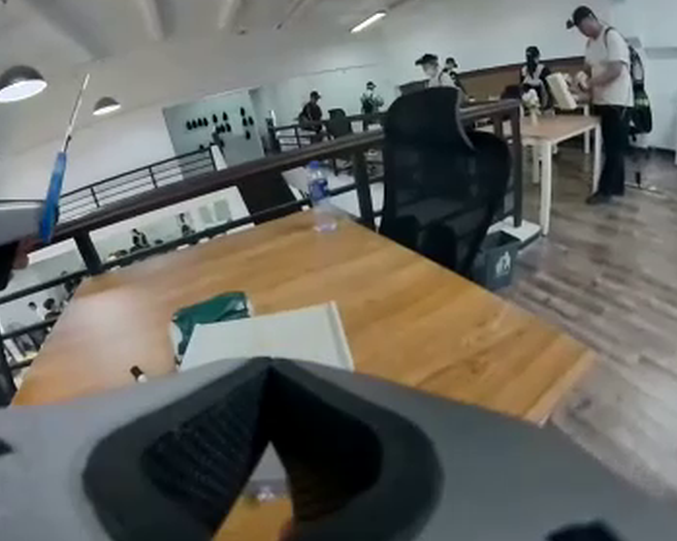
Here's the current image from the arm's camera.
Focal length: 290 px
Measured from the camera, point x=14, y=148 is 3.2 m away.
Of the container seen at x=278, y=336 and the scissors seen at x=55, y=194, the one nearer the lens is the scissors.
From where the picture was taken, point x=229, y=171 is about 1.1 m away.
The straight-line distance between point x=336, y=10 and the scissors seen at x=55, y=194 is 7.0 m.
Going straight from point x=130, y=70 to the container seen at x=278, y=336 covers 6.3 m.
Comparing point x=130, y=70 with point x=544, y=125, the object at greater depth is point x=130, y=70.
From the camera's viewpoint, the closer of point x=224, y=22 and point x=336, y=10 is point x=224, y=22.
